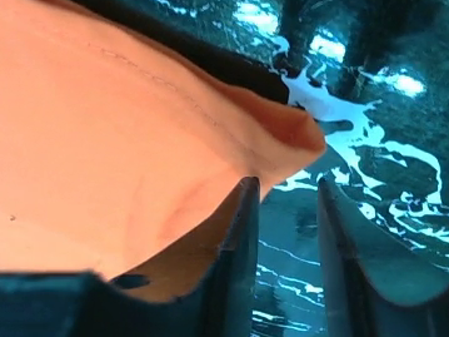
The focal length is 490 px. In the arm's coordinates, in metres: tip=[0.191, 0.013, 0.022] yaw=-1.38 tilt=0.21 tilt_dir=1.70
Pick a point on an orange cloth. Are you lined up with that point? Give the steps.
Orange cloth: at (58, 143)
Going straight down, the gripper lands at: (291, 174)
Error right in the image ≈ -0.091 m
Error up in the image ≈ -0.015 m (measured parallel to the ground, though from here the point appears above the landing spot)
Image right, in the arm's axes = (cos(yaw), sin(yaw)) = (cos(-1.38), sin(-1.38)) = (0.190, -0.982)
Image up, in the arm's axes = (-sin(yaw), cos(yaw)) = (0.982, 0.190)
Move = error right × image right + error up × image up = -0.091 × (0.190, -0.982) + (-0.015) × (0.982, 0.190) = (-0.032, 0.087) m
New position = tip + move = (0.191, 0.013) + (-0.032, 0.087) = (0.159, 0.100) m
Distance to move = √((-0.032)² + 0.087²) = 0.093 m
Lined up (within 0.02 m)? 0.093 ≥ 0.02, so no
